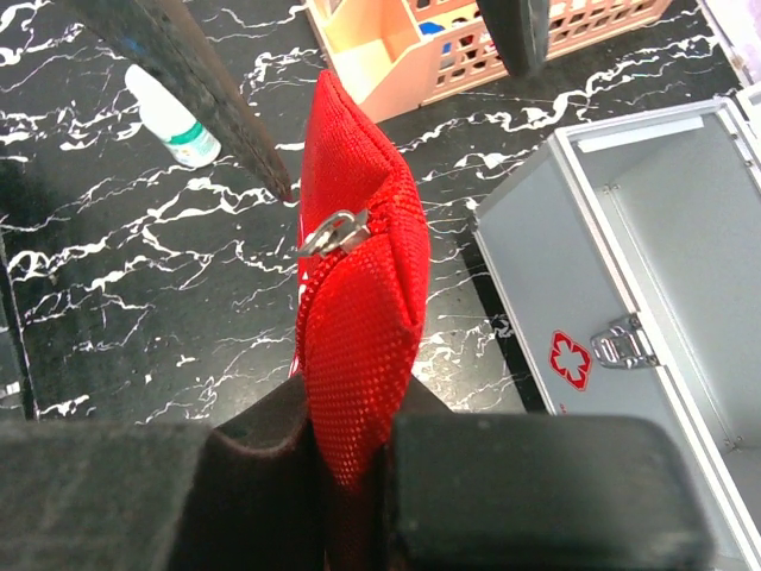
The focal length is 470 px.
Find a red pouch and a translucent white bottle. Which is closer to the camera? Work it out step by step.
Red pouch: pixel (360, 320), depth ≈ 6.4 cm
Translucent white bottle: pixel (194, 148), depth ≈ 40.2 cm
Comparison: 6.4 < 40.2
Answer: red pouch
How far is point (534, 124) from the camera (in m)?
0.436
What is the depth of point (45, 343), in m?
0.403
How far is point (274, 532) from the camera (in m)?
0.055
